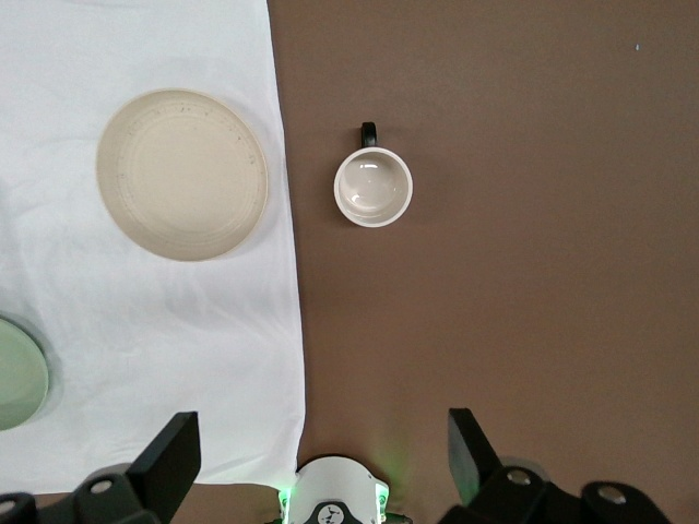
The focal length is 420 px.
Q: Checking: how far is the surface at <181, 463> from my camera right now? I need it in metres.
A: It's 0.134 metres away.
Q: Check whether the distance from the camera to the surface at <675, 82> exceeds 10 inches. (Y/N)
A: Y
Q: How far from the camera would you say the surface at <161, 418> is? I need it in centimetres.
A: About 68.3 centimetres from the camera.
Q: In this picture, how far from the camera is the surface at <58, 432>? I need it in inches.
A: That's 27.1 inches.
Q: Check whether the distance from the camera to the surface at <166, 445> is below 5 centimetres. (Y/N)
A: N
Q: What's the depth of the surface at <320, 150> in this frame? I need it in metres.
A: It's about 0.575 metres away.
